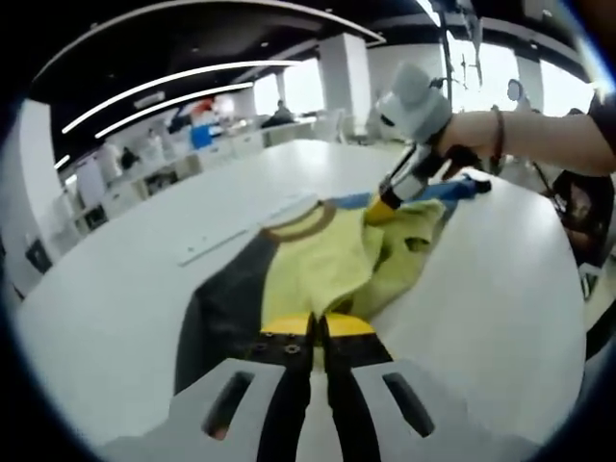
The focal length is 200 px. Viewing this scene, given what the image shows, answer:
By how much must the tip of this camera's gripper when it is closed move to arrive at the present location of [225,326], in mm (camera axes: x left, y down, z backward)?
(86, 48, -46)

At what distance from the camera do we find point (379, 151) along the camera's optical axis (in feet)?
2.24

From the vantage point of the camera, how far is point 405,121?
17.5 cm

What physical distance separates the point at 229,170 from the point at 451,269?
2.366ft

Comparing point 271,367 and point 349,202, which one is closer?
point 271,367

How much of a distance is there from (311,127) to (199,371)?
108.22 inches

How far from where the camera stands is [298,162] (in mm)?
639

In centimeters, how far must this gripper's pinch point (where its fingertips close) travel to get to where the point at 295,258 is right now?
12.5

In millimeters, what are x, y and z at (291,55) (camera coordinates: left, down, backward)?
(669, -4692, -4119)

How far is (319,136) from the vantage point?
2.41 metres

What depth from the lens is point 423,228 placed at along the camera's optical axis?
0.24m

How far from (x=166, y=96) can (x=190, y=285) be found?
6709 millimetres

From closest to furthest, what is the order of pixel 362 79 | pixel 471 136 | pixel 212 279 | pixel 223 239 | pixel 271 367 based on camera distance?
pixel 271 367 → pixel 471 136 → pixel 212 279 → pixel 223 239 → pixel 362 79

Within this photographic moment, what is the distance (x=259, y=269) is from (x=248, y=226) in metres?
0.12

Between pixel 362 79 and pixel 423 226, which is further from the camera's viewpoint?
pixel 362 79

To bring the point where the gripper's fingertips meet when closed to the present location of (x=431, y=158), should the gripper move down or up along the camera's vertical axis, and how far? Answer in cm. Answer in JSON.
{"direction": "up", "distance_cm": 12.1}

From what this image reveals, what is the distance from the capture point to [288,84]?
4.82m

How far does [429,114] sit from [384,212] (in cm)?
12.7

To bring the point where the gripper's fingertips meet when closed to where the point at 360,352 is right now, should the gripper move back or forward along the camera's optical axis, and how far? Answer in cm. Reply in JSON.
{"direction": "back", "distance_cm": 5.4}

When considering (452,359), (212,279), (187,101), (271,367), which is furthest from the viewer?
(187,101)

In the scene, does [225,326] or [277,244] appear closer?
[225,326]

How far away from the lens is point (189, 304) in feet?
0.63

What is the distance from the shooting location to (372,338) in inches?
3.18

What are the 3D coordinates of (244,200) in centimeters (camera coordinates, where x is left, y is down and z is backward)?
(15.5, -5.7, -42.9)

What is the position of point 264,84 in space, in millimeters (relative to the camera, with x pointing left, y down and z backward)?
(1581, -4382, -5048)

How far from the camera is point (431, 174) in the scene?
18.7 centimetres
